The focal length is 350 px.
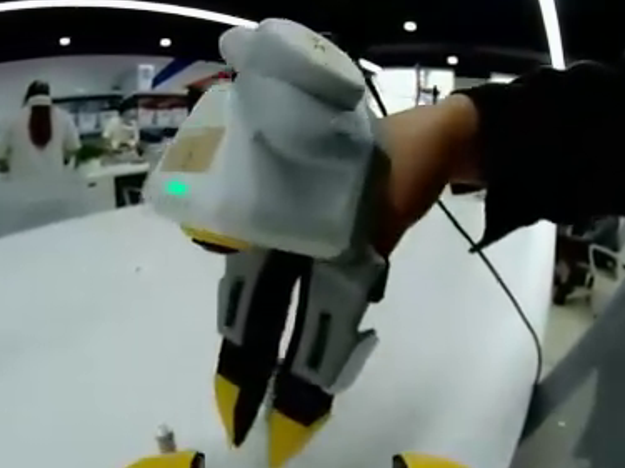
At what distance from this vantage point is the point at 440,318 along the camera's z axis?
460 millimetres

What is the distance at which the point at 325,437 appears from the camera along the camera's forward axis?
0.245 meters

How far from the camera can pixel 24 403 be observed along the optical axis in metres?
0.219

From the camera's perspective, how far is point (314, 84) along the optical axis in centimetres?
8.9

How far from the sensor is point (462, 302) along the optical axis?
1.715 feet

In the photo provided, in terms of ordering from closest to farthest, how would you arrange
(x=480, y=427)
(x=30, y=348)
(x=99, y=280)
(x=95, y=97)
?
(x=480, y=427), (x=30, y=348), (x=99, y=280), (x=95, y=97)

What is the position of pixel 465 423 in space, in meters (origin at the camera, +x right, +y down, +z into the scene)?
(0.139, 0.164, 0.260)

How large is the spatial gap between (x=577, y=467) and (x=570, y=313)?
9.467ft

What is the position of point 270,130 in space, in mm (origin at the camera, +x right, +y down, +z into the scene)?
(-11, -29, 94)

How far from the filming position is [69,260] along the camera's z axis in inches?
23.51

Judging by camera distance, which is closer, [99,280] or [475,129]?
[475,129]

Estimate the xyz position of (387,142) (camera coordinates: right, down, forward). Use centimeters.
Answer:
(3.4, -4.3, 15.6)

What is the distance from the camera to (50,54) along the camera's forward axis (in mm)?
3350

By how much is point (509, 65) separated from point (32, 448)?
5090mm

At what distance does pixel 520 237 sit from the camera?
1082mm

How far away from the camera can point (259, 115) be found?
0.307 feet

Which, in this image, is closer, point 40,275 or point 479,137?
point 479,137

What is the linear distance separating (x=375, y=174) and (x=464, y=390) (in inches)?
10.95

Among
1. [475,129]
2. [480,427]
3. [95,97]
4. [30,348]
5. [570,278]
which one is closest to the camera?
[475,129]

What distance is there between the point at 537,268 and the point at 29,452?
0.973m

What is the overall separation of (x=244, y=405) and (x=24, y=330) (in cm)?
38.2

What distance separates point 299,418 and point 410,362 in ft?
0.786

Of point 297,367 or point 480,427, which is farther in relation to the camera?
point 480,427
